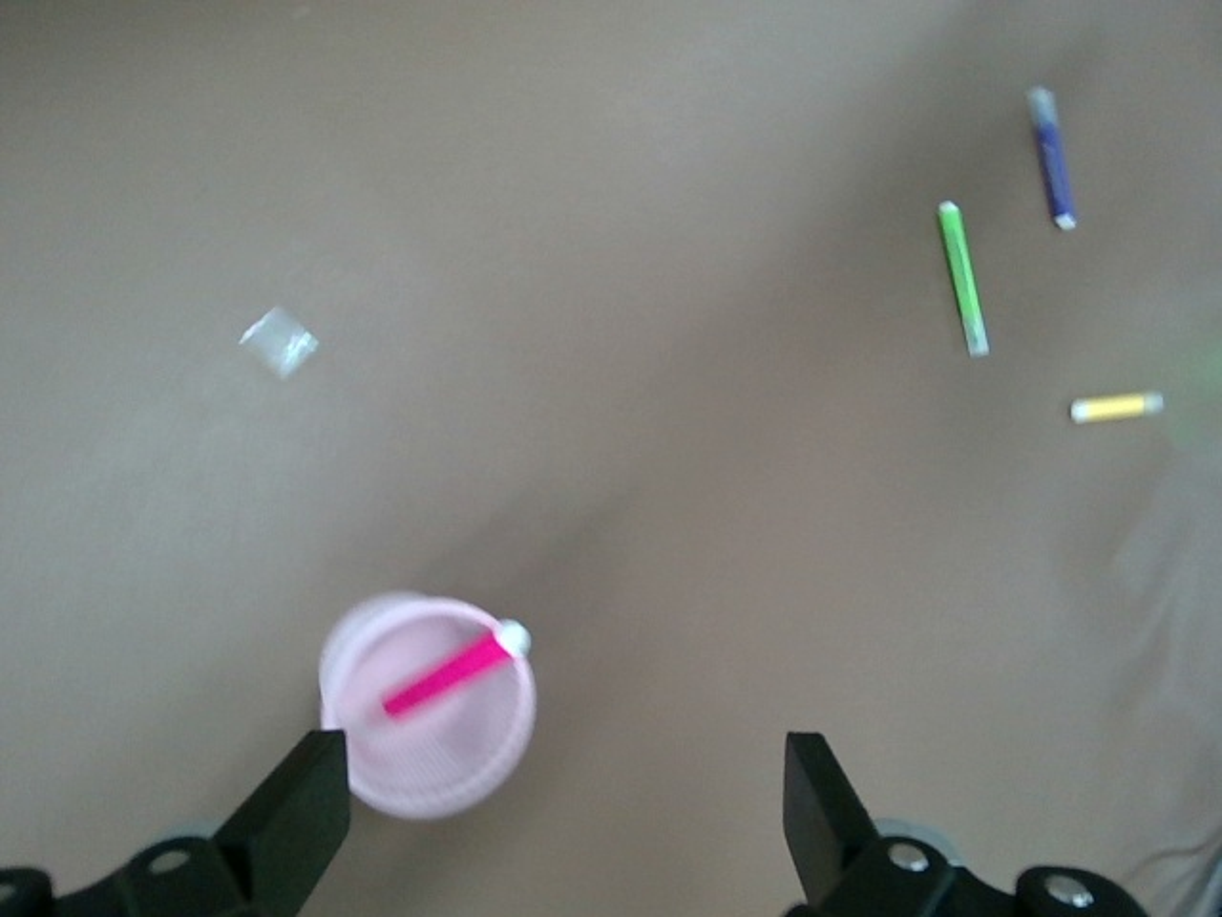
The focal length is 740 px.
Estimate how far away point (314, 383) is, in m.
0.399
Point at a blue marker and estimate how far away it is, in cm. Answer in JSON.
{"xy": [1041, 100], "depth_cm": 71.8}
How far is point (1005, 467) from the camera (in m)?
0.632
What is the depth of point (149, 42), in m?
0.382
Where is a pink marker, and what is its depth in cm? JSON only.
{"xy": [503, 644], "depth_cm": 33.0}
